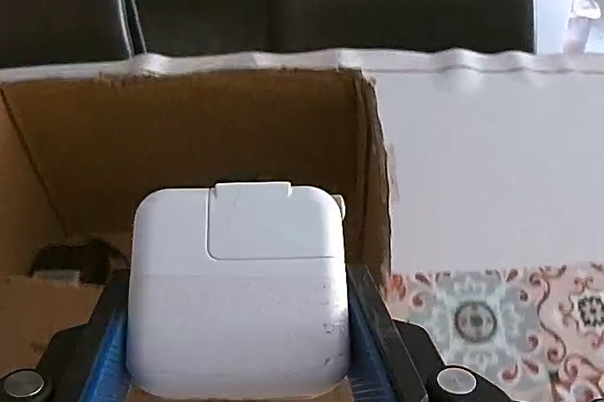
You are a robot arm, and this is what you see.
### I want to know how far the white USB battery charger is from the camera. I need it in centimetres.
10.0 centimetres

### What depth would a depth sensor at the camera report for the brown cardboard box near (48, 159) (centimetres)?
35.5 centimetres

### How wide should I open the fingers to get around the white USB battery charger (centimetres)?
4.3 centimetres

